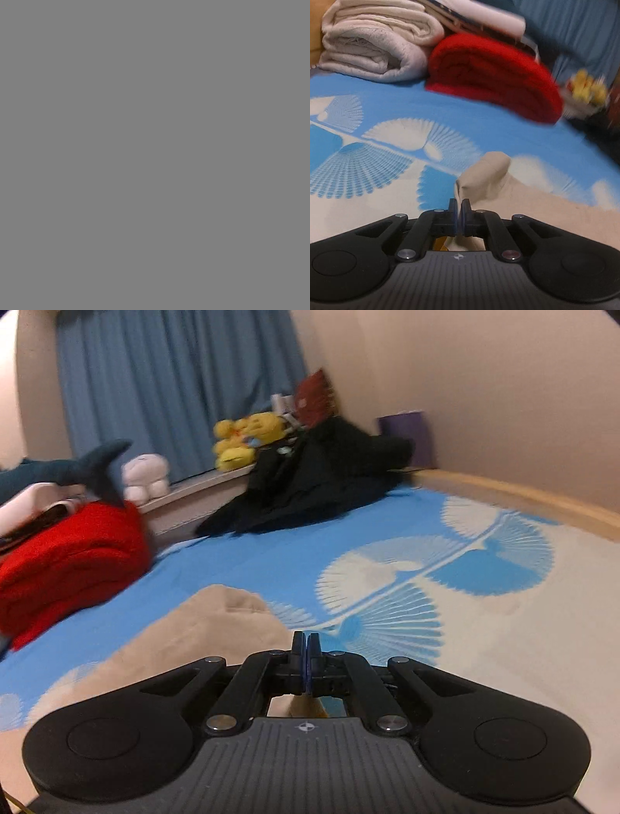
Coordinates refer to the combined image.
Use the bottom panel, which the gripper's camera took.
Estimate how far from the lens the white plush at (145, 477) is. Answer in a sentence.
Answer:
That's 104.9 centimeters.
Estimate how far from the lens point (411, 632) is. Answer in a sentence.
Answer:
That's 31.3 centimeters.
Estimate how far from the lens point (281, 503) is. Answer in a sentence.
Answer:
That's 78.4 centimeters.
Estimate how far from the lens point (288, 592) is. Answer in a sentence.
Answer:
That's 46.0 centimeters.
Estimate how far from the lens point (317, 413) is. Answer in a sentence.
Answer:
That's 117.0 centimeters.
